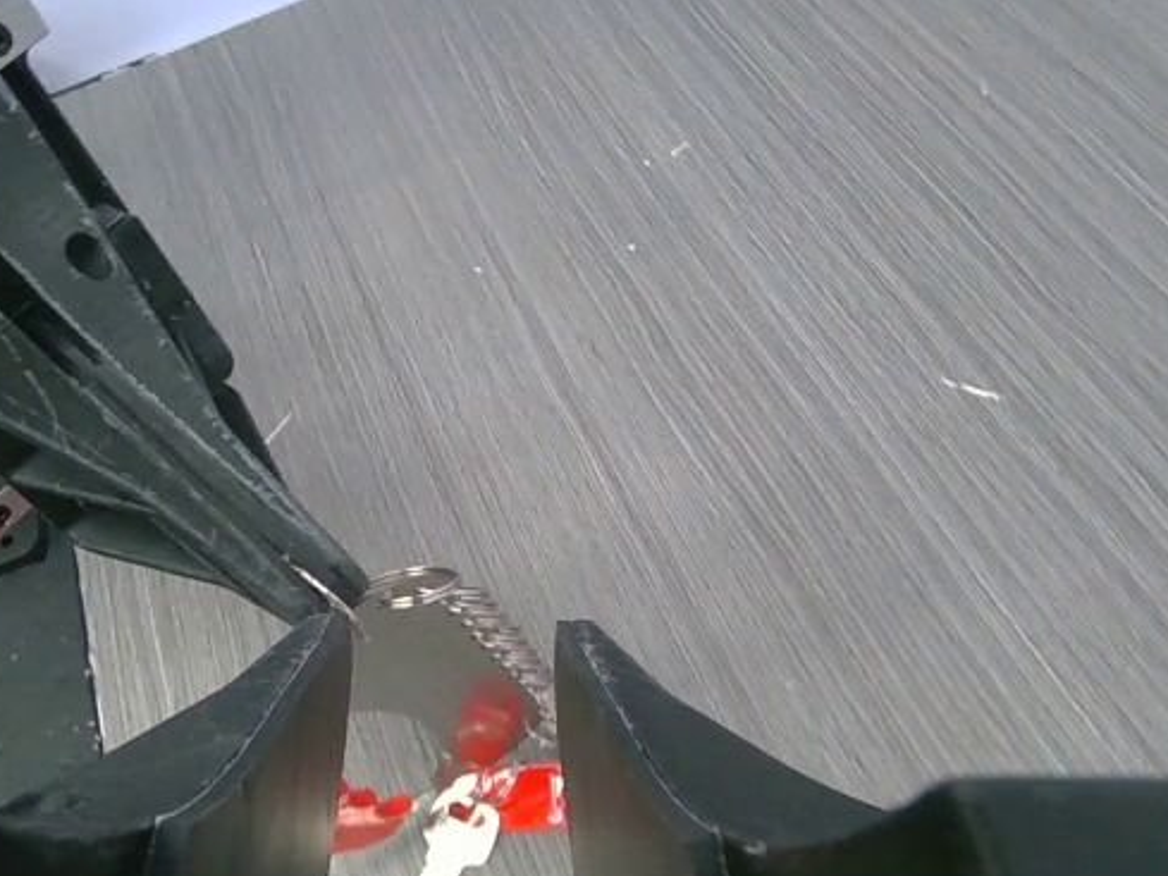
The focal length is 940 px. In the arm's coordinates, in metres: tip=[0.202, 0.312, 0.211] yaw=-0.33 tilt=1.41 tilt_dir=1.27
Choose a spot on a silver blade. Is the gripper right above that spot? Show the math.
Silver blade: pixel (445, 874)
Going straight down, the gripper lands at: (554, 871)
Offset right in the image ≈ -0.037 m
Offset up in the image ≈ 0.000 m
Image right, in the arm's axes = (cos(yaw), sin(yaw)) = (cos(-0.33), sin(-0.33)) = (0.946, -0.324)
Image up, in the arm's axes = (-sin(yaw), cos(yaw)) = (0.324, 0.946)
Move = offset right · image right + offset up · image up = -0.037 · (0.946, -0.324) + 0.000 · (0.324, 0.946) = (-0.035, 0.012) m
New position = tip + move = (0.202, 0.312) + (-0.035, 0.012) = (0.167, 0.324) m
Length of the move = √((-0.035)² + 0.012²) = 0.037 m
Lined up (within 0.02 m)? 0.037 ≥ 0.02, so no
